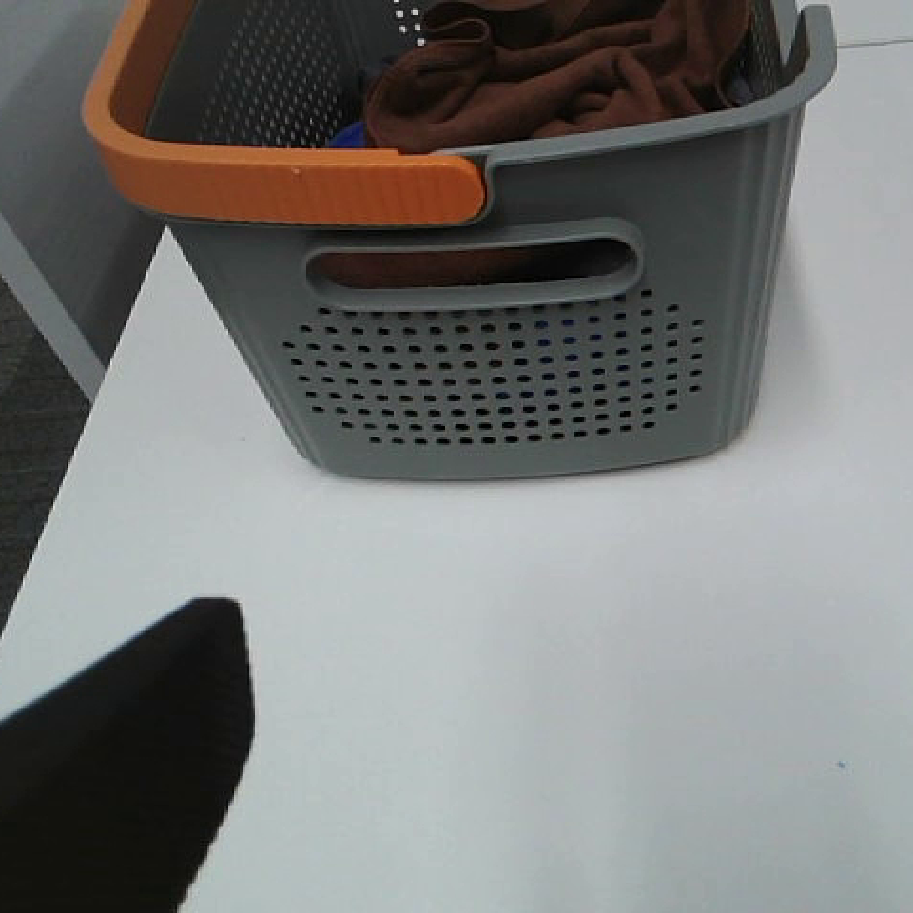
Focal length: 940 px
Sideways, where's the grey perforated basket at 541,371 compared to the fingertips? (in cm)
It comes to 1.7 cm to the left.
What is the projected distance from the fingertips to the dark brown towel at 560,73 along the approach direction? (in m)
Something like 0.381 m.
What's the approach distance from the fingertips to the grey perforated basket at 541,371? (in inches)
Close to 10.4 in.
